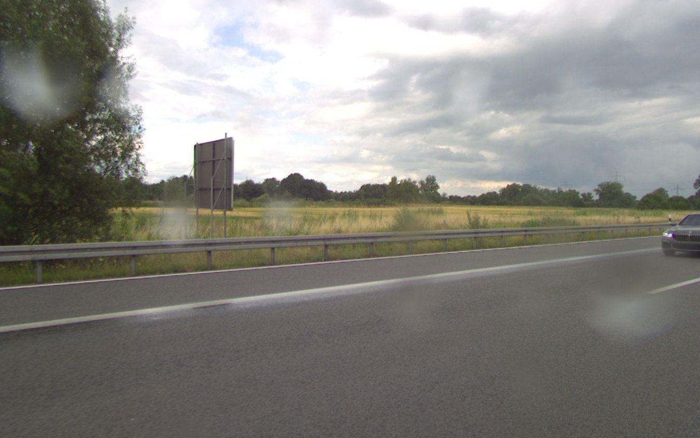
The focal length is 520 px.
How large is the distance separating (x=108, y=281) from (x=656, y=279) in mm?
11385

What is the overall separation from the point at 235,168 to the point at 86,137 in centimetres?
483

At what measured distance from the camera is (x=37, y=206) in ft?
41.4

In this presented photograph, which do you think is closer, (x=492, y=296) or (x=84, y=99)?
(x=492, y=296)

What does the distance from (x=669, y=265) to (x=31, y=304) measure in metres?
15.3

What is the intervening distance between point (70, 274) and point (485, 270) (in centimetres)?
958

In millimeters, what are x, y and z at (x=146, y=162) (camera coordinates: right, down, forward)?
(-6222, -1676, 15244)

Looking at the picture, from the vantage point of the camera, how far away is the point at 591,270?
1309 cm

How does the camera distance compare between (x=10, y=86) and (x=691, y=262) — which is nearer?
(x=10, y=86)

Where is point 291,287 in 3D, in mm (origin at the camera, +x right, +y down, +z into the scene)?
(-1098, 1225, 9542)

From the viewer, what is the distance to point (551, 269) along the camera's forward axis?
43.6 feet

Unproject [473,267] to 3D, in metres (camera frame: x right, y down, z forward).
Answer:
(3.08, 1.17, 13.33)

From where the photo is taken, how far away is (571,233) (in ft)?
91.7

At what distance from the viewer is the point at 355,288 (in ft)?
31.1

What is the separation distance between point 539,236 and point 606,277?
1512 cm

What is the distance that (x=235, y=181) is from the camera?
673 inches

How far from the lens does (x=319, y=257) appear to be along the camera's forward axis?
15.7 metres

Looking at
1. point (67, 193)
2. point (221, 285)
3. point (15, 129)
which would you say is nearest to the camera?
point (221, 285)

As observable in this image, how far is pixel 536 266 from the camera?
1388 centimetres

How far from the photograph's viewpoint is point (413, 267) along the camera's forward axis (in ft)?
42.5

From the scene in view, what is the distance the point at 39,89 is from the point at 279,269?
711 cm

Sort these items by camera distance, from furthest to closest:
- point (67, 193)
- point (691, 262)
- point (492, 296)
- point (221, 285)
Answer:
point (691, 262)
point (67, 193)
point (221, 285)
point (492, 296)

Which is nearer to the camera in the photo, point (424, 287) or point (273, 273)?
point (424, 287)
